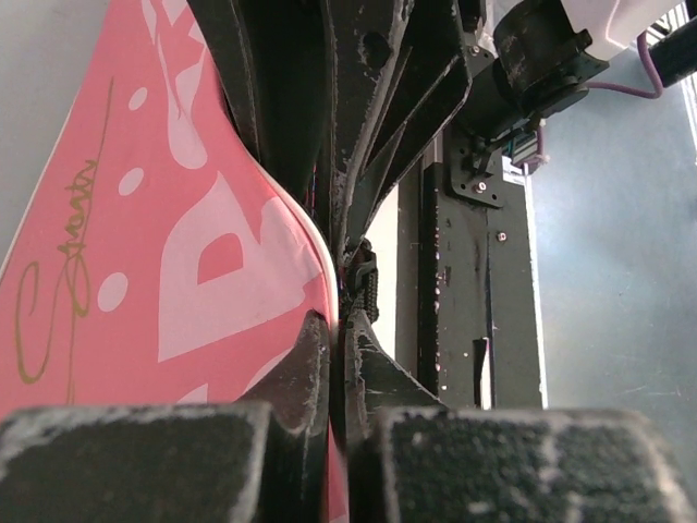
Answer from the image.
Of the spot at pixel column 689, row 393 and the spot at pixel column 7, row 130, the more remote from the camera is the spot at pixel column 689, row 393.
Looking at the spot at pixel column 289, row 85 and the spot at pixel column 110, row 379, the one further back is the spot at pixel column 110, row 379.
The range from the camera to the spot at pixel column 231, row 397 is sixteen centimetres.
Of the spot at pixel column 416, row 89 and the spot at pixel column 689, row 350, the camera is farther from the spot at pixel column 689, row 350.
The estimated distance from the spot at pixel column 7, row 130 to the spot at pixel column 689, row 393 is seventy-one centimetres.
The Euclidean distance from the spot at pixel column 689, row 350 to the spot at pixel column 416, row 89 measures sixty-one centimetres.
